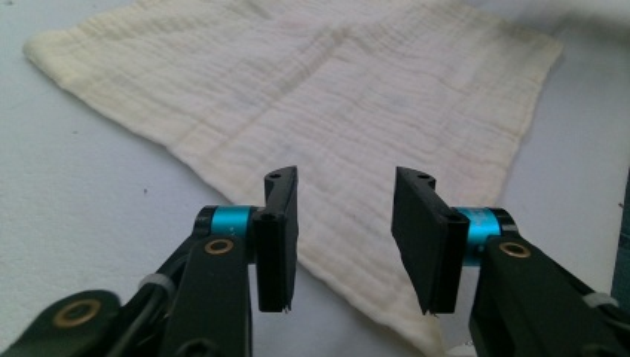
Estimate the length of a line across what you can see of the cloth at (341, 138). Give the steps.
True size ≈ 29.9 cm
Edges: (64, 29), (496, 199)
Size in the image = √((496 − 64)² + (199 − 29)²) = 464 px
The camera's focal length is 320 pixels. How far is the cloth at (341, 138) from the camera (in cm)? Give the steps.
Distance = focal length × true size / size in the image = 320 × 29.9 / 464 = 20.6 cm
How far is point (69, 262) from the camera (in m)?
0.13
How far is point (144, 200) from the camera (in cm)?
14.9
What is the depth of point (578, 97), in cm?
23.8
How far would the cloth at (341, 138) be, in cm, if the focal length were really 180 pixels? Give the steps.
Distance = focal length × true size / size in the image = 180 × 29.9 / 464 = 11.6 cm
